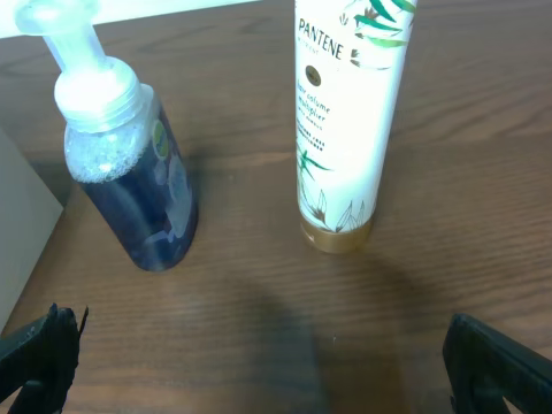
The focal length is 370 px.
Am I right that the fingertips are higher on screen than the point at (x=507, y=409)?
yes
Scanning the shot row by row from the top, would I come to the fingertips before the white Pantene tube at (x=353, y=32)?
no
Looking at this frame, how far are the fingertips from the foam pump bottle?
about 13.3 cm
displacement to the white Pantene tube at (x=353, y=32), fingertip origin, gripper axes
3.4 cm to the right, 7.2 cm up, 8.0 cm forward
